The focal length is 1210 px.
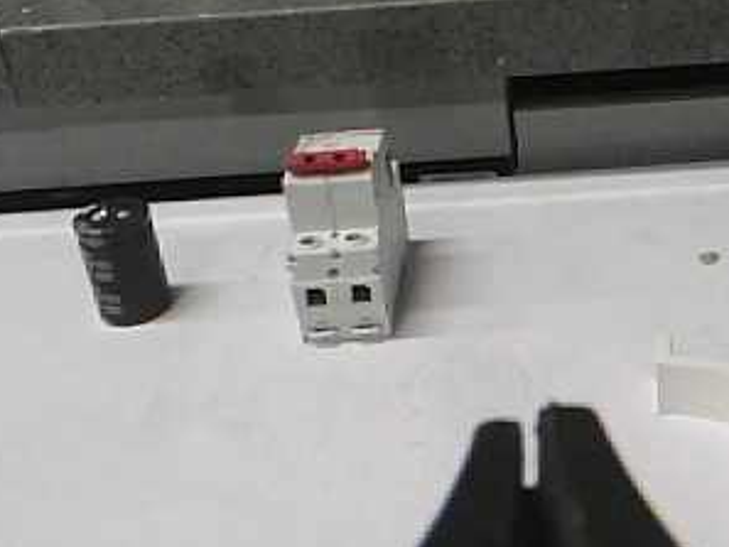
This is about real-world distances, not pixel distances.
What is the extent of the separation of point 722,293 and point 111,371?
243mm

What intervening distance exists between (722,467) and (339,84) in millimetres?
264

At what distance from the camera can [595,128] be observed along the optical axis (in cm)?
57.9

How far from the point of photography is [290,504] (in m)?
0.410

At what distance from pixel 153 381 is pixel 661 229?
22.3cm

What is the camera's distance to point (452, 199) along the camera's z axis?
1.894 feet

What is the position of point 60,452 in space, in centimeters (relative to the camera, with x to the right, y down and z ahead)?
(-10.6, 6.2, 45.6)

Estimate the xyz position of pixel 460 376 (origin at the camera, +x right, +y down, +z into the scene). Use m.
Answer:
(0.036, 0.038, 0.455)

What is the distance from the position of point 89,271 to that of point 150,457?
0.339 ft

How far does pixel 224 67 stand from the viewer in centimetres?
56.5

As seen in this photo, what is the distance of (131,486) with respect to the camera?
17.02 inches

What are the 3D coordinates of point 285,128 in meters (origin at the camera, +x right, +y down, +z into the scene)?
(-0.038, -0.070, 0.593)

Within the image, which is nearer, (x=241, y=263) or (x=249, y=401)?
(x=249, y=401)

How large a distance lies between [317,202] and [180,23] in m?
0.137

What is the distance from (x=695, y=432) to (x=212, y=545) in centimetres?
16.2

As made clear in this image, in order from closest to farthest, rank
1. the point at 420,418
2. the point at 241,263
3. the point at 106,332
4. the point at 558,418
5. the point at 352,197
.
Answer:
the point at 558,418 → the point at 420,418 → the point at 352,197 → the point at 106,332 → the point at 241,263

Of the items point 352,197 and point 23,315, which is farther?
point 23,315

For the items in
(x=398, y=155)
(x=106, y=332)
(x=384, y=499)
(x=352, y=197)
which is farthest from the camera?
(x=398, y=155)

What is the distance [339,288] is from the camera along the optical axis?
1.550 ft

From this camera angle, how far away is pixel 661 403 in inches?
16.37

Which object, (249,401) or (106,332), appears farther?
(106,332)

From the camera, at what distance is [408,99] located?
0.580m

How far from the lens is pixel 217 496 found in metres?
0.420
